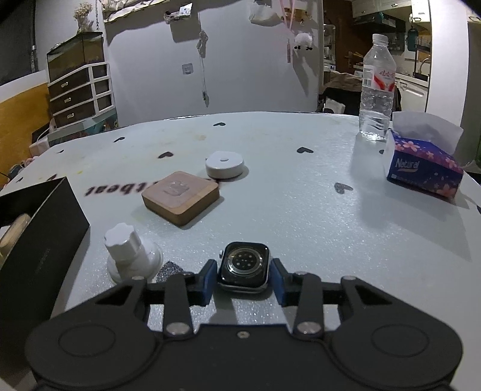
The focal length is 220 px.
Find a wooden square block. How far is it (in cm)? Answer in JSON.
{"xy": [180, 197], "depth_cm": 22.4}
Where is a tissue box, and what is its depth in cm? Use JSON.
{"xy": [424, 168], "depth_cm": 21.8}
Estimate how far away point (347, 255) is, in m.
0.17
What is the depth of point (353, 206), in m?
0.22
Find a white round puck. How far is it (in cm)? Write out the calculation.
Pixel: (225, 164)
Edges: (205, 166), (244, 163)
Apparent size = √((244 − 205)² + (166 − 163)²) = 39 px
Real size ≈ 4.9 cm
Depth = focal length × real size / apparent size = 220 × 4.9 / 39 = 27.6 cm
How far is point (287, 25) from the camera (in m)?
0.76
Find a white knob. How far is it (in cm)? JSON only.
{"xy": [126, 249], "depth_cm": 15.0}
